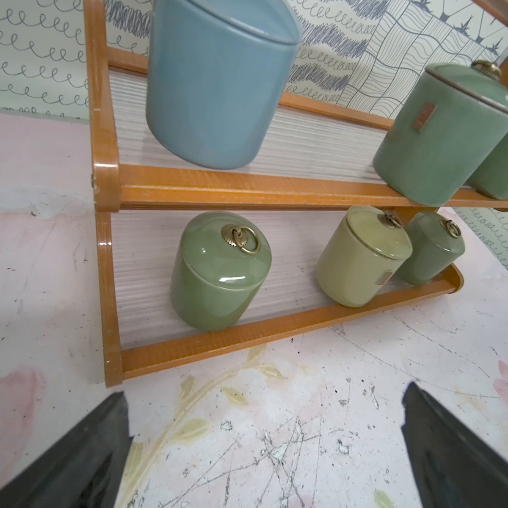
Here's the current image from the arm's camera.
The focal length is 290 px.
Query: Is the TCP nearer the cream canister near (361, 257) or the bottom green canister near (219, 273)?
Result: the bottom green canister
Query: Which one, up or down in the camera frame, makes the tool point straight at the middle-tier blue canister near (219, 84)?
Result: up
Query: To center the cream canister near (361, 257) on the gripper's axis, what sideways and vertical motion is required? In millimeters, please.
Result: right by 96 mm, down by 53 mm
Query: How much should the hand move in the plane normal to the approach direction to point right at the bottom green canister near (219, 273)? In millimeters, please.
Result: left by 35 mm, down by 21 mm
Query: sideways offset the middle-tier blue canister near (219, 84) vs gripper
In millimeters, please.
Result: left by 23 mm
